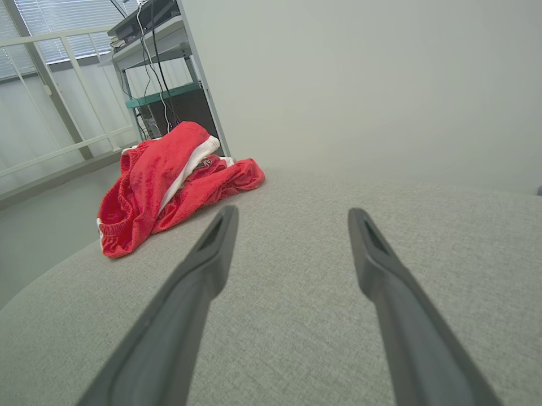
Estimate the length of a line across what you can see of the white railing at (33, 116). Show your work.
Actual size ≈ 92.7 cm
Opposite edges: (19, 37), (41, 162)
Size in the image = √((41 − 19)² + (162 − 37)²) = 127 px
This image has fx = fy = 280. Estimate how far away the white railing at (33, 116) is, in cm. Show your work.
Depth = focal length × actual size / size in the image = 280 × 92.7 / 127 = 204.4 cm
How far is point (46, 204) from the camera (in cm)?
197.8
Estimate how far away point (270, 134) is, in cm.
90.7
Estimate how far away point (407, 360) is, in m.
0.060
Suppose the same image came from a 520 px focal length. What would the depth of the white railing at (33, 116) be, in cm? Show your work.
Depth = focal length × actual size / size in the image = 520 × 92.7 / 127 = 379.6 cm
